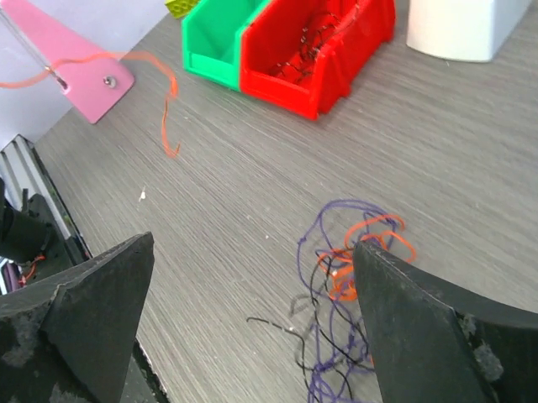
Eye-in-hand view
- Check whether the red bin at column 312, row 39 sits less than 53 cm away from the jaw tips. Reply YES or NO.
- YES
